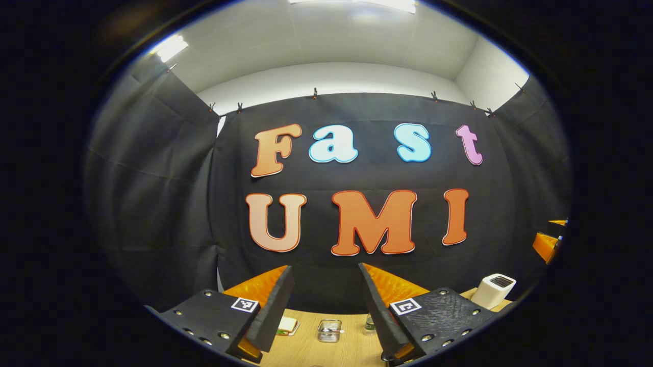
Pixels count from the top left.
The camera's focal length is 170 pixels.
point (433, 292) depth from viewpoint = 0.085 metres
